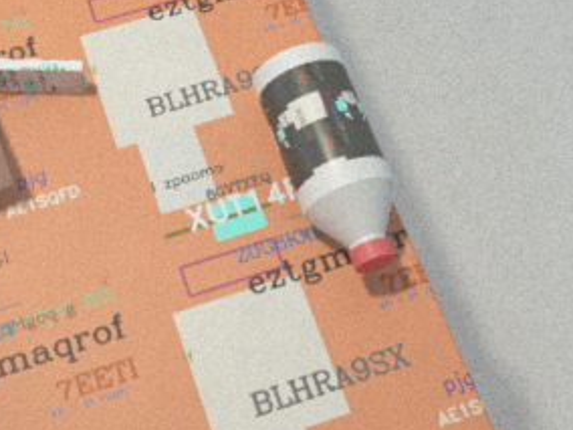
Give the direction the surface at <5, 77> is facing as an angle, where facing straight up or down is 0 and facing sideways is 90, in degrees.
87
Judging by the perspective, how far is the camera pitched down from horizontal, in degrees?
68
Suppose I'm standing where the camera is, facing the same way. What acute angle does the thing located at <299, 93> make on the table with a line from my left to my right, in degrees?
70
